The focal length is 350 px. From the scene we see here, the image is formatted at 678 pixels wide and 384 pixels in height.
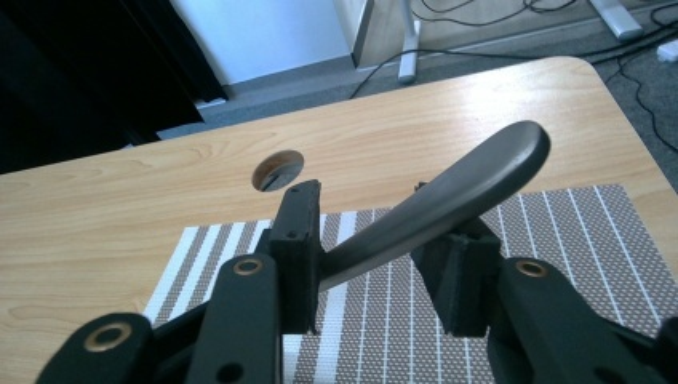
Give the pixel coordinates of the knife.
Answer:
[448, 199]

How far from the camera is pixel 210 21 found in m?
1.652

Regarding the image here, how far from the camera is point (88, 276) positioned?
286 millimetres

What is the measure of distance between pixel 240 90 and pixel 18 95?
37.03 inches

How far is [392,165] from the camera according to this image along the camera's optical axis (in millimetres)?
253

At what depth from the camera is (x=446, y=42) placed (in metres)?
1.519

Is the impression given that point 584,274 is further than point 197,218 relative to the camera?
No

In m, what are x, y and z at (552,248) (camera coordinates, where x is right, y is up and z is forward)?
(0.108, -0.029, 0.174)

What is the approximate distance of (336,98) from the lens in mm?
1529

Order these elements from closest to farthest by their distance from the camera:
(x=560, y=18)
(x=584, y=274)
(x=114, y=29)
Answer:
(x=584, y=274) → (x=114, y=29) → (x=560, y=18)

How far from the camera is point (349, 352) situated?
17.3cm

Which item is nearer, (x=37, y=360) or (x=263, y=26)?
(x=37, y=360)

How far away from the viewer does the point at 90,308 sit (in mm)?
260

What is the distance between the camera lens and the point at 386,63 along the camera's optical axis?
5.141 ft

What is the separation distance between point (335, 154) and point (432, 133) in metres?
0.078

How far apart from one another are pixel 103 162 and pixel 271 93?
1435 mm

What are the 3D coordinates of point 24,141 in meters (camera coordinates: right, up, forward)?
(-1.086, 0.173, 1.195)

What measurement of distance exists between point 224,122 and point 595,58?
1550 mm
